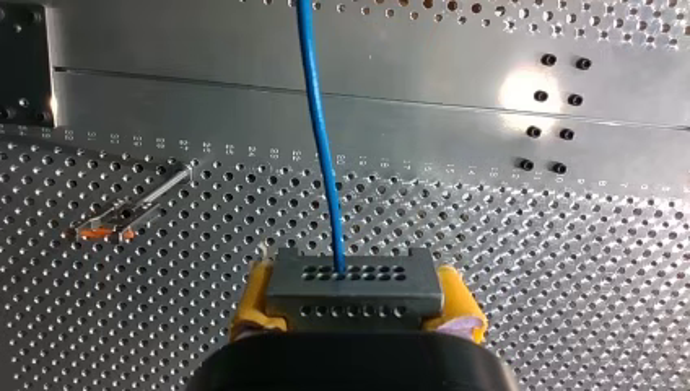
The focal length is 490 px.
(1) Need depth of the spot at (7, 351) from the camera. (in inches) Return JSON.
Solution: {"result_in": 19.5}
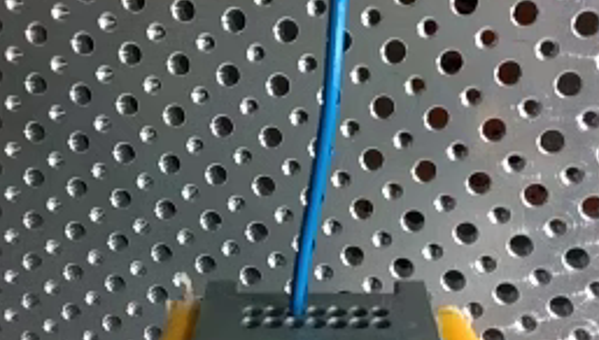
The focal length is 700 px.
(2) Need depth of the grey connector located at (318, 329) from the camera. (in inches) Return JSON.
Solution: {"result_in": 4.7}
